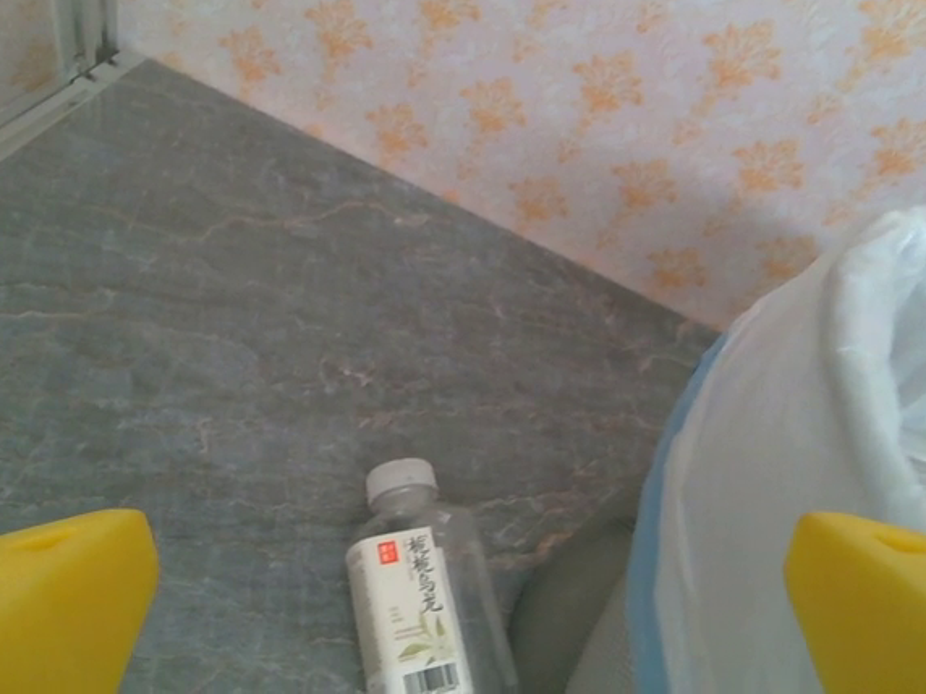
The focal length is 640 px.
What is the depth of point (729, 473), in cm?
20.3
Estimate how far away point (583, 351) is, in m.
0.53
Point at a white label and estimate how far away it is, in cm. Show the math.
Pixel: (410, 636)
Endpoints: (358, 626), (455, 608)
Span in the image = sqrt((455 - 358)**2 + (626 - 608)**2) = 99 px
Actual span ~ 5.0 cm
Depth = focal length * actual span / span in the image = 640 * 5.0 / 99 = 32.3 cm
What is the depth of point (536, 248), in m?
0.59
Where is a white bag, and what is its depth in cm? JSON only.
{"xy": [842, 402], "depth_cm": 16.4}
